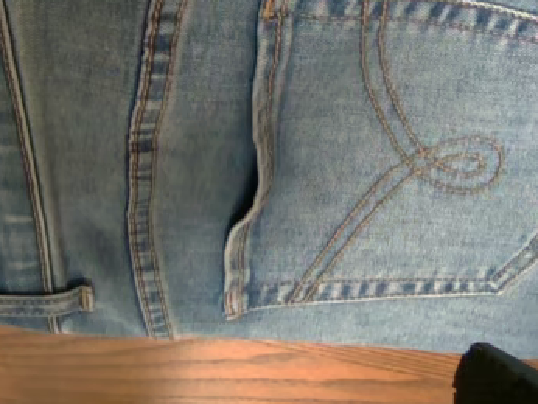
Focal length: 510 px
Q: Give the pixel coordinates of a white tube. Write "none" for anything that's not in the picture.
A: none
Q: Determine how far the end effector tips are from the stitched back pocket near (423, 168). (Unit: metres) Roughly is fine. Number only. Write "none" for anything that's not in the picture.
A: 0.15
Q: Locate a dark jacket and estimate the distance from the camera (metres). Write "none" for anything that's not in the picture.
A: none
